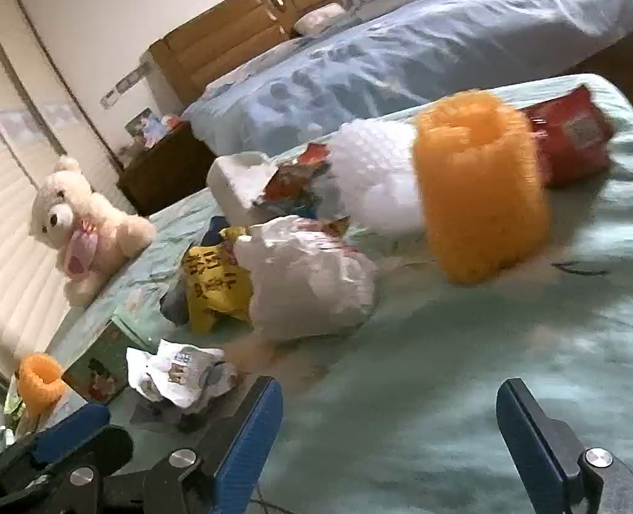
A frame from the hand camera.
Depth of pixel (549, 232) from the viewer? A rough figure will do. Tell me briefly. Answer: 0.17 meters from the camera.
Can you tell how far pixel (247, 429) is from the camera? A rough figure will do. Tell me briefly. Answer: Maybe 0.09 meters.
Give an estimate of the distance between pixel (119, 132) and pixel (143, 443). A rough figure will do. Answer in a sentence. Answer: That's roughly 2.46 meters.
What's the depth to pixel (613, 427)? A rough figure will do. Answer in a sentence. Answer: That's 0.09 meters.
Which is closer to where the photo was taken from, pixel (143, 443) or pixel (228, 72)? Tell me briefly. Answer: Closer: pixel (143, 443)
